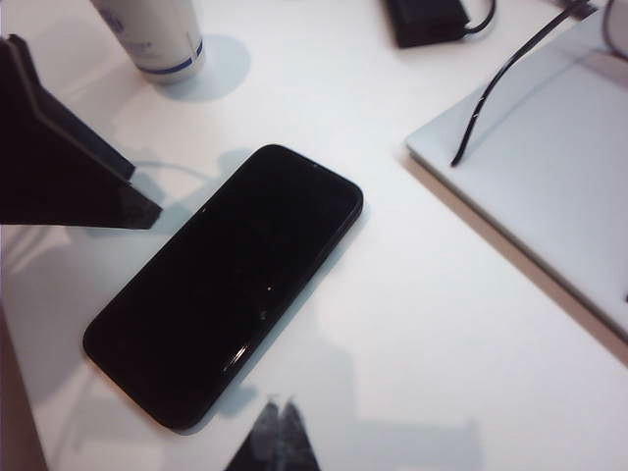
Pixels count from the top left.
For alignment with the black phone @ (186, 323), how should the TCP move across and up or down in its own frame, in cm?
left by 6.3 centimeters and down by 8.1 centimeters
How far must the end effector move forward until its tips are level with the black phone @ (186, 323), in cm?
11.2 centimeters
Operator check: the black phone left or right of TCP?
left
